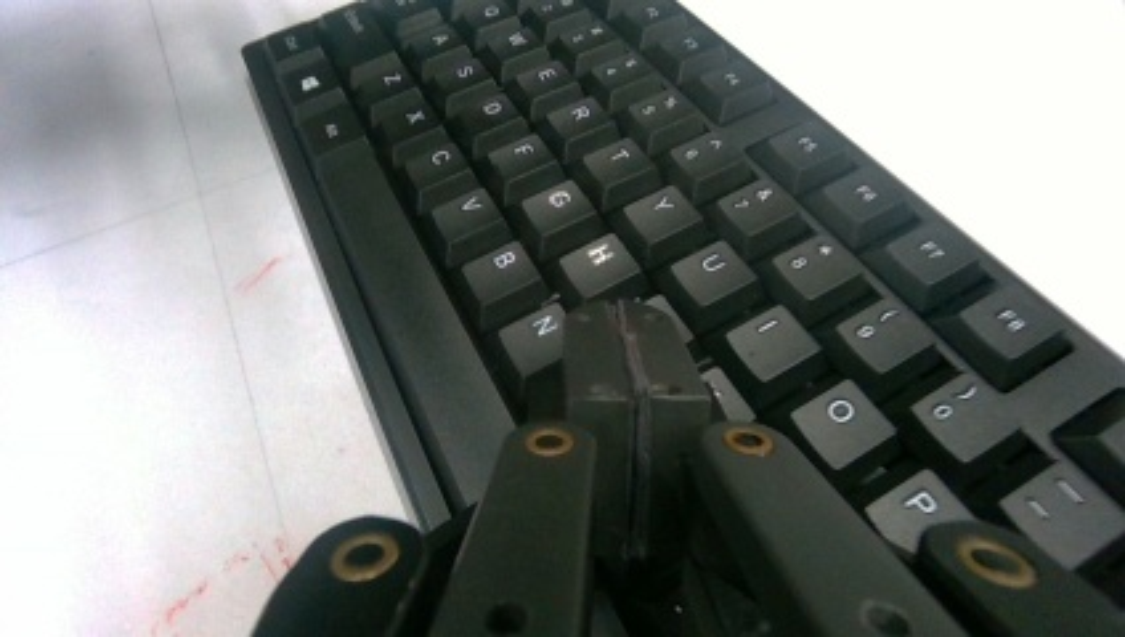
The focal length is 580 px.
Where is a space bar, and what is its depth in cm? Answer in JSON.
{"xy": [455, 404], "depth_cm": 11.1}
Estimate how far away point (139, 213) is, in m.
0.166
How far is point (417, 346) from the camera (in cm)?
11.8
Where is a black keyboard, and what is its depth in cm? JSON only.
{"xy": [547, 157], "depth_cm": 14.1}
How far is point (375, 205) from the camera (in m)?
0.139
